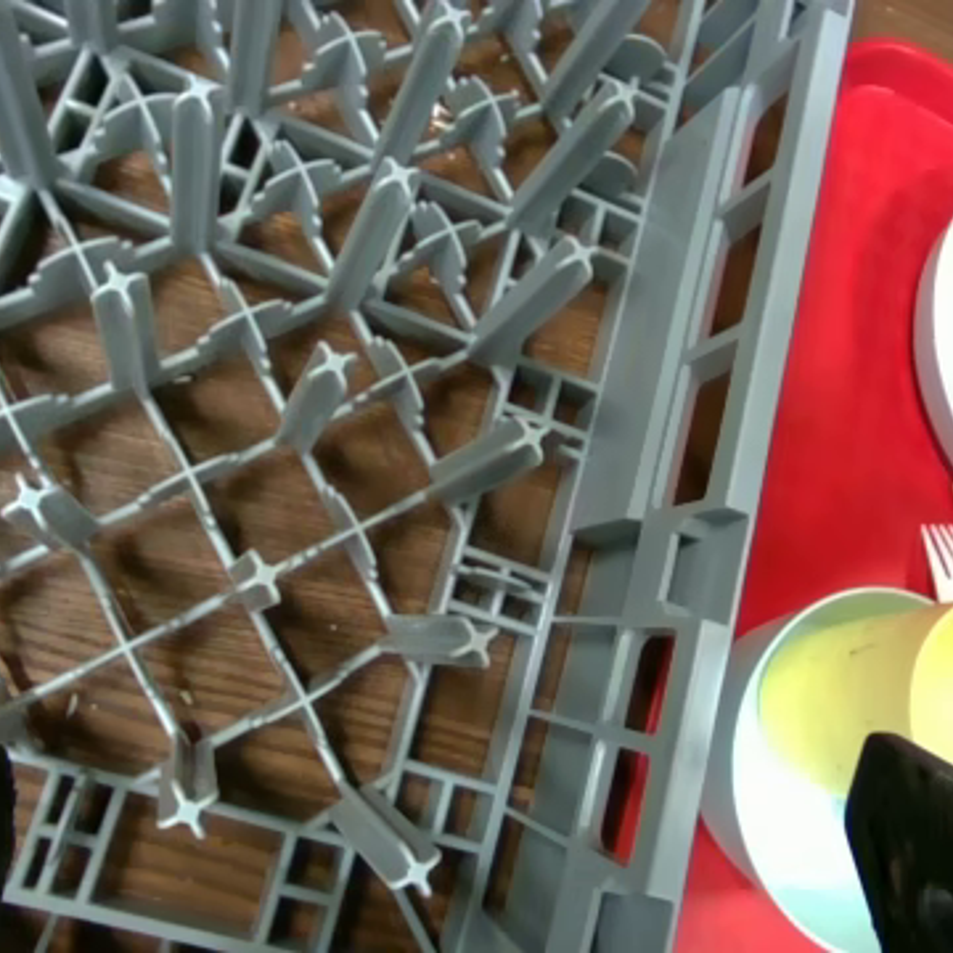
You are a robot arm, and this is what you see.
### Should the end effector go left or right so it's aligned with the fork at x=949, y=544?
right

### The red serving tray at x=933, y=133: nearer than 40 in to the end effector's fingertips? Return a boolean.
true

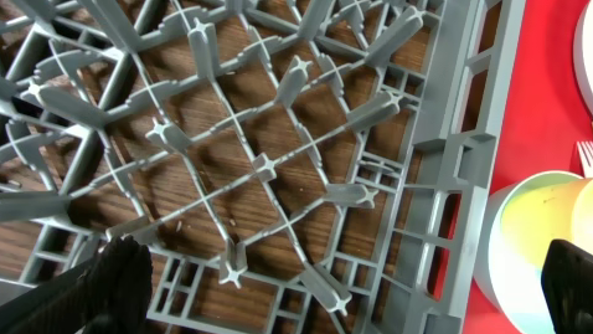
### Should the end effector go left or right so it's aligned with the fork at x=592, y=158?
right

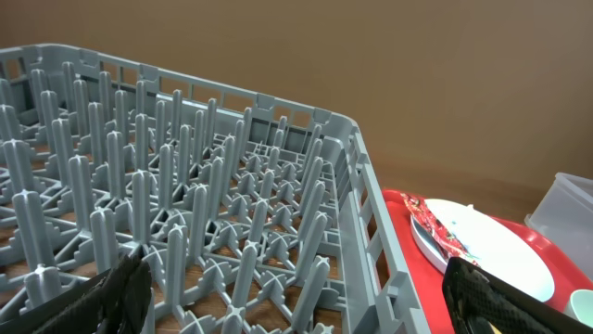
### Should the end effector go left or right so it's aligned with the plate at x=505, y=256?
right

